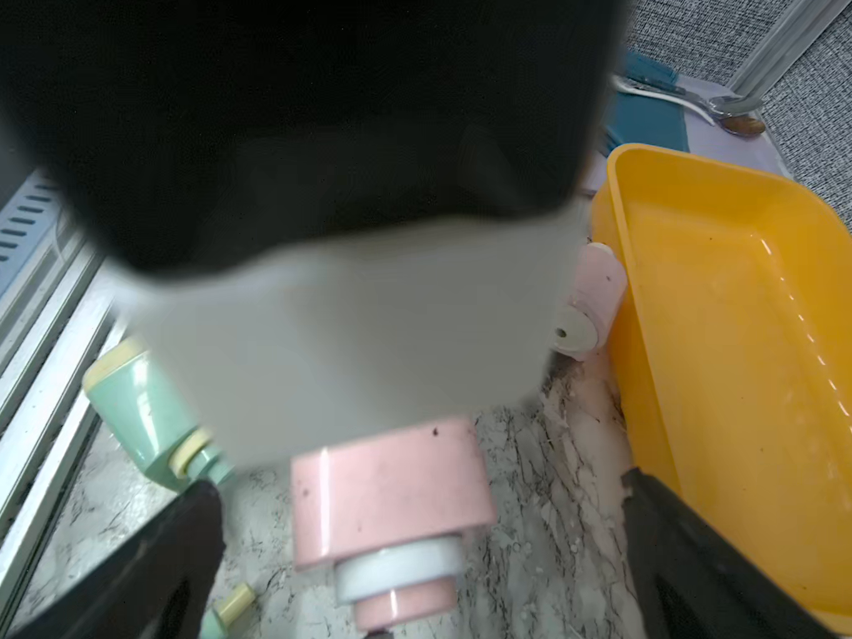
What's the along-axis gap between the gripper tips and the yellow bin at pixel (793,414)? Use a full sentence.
Along where the gripper points, the separation between its tips and the yellow bin at pixel (793,414) is 22.4 cm.

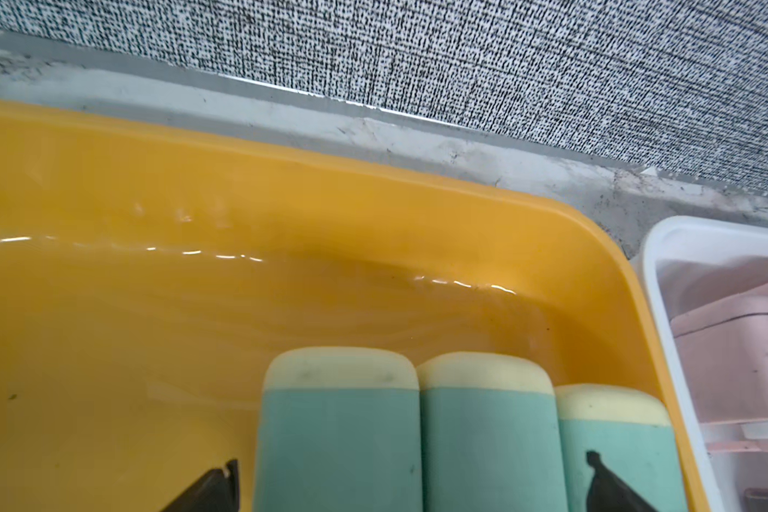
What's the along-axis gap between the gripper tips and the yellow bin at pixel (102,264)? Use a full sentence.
Along where the gripper points, the separation between its tips and the yellow bin at pixel (102,264) is 10.6 cm.

